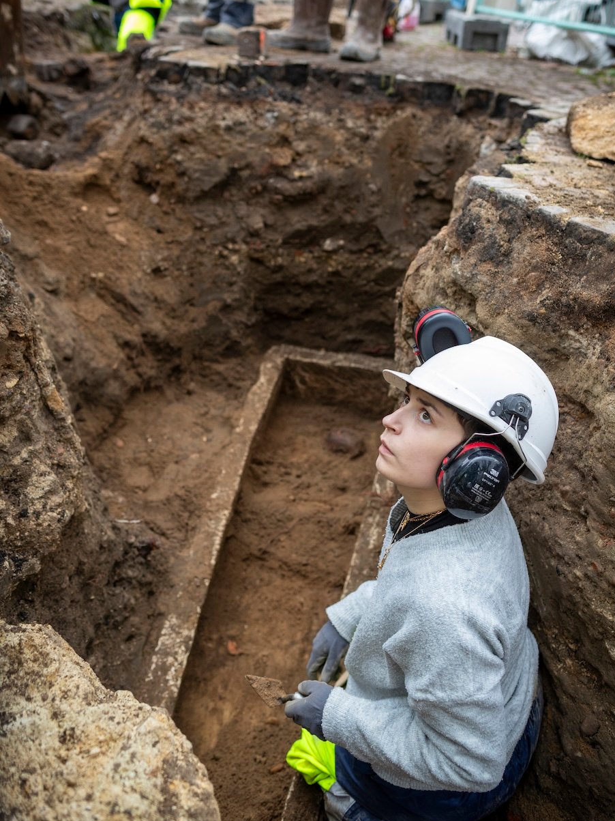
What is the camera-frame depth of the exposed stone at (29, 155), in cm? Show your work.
Edge pixels: (4, 152), (54, 152)
Physical size parallel to the image plane ≈ 36.2 cm
Apparent size = 54 − 4 = 50 px
Focal length ≈ 640 px
Depth = focal length × physical size / apparent size = 640 × 36.2 / 50 = 463.4 cm
